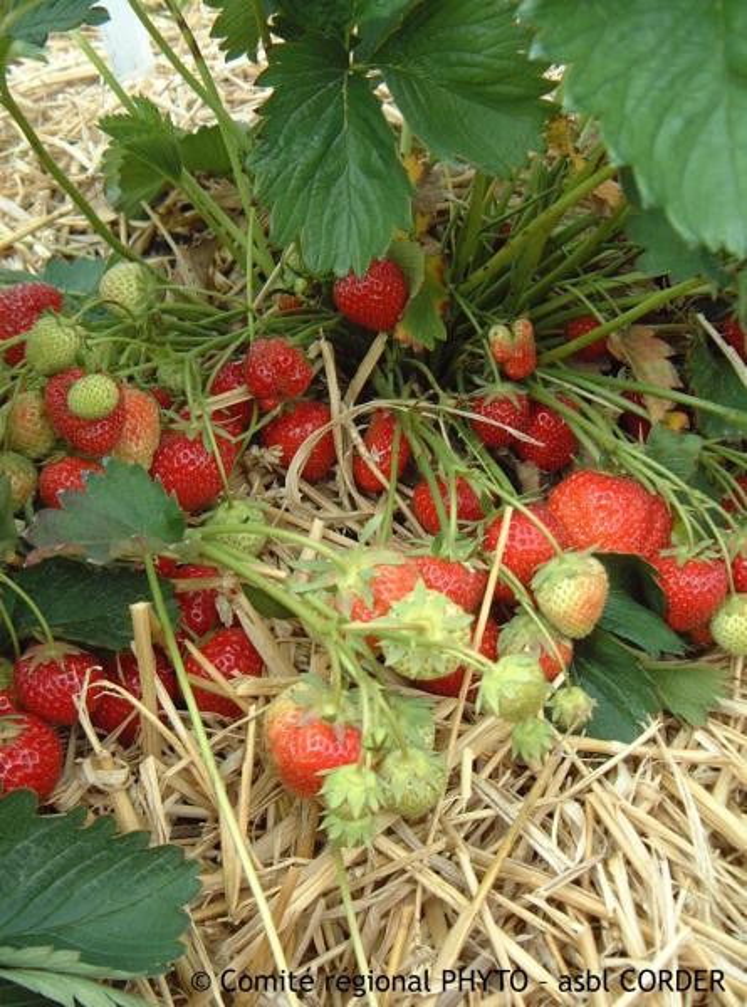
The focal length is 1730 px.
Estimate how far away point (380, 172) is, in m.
0.627
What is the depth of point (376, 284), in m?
0.676
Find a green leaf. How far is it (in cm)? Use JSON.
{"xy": [328, 160], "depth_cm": 62.9}
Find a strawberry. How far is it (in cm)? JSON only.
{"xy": [306, 740], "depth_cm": 55.3}
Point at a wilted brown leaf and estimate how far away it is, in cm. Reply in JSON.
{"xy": [647, 365], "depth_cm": 70.5}
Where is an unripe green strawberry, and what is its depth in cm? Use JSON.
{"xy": [425, 635], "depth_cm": 52.5}
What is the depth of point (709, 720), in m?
0.643
